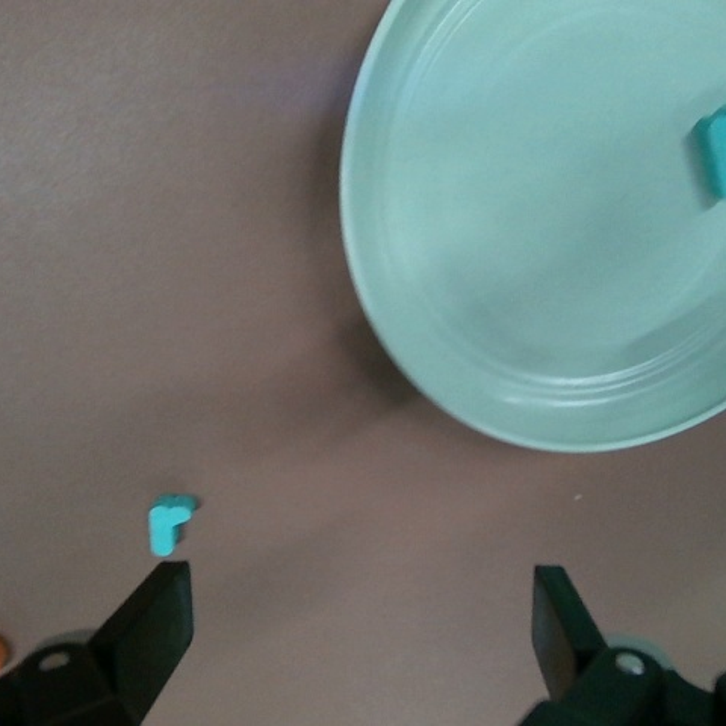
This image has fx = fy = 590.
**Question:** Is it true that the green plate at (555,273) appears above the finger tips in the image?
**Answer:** yes

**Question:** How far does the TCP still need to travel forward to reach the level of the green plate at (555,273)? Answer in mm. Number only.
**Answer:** 73

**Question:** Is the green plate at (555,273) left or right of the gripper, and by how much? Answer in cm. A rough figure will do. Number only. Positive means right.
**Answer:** 7

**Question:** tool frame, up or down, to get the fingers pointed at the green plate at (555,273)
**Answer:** up

